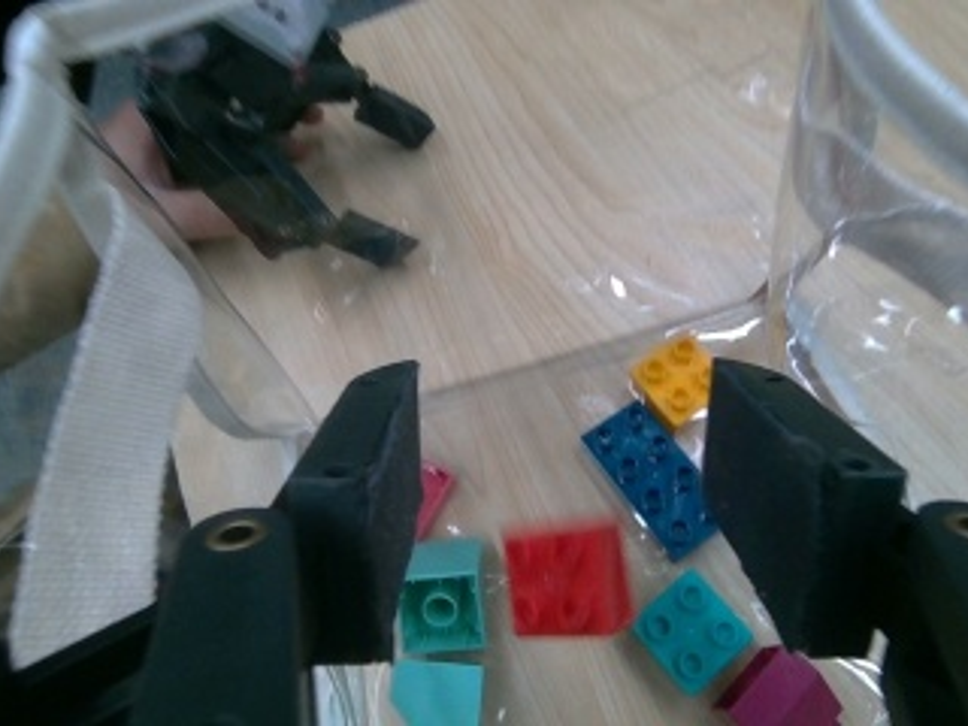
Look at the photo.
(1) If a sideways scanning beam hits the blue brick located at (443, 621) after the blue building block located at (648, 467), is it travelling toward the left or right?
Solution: left
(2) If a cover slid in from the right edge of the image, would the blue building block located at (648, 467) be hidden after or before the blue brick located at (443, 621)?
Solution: before
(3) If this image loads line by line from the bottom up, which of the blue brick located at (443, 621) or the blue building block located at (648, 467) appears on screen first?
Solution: the blue brick
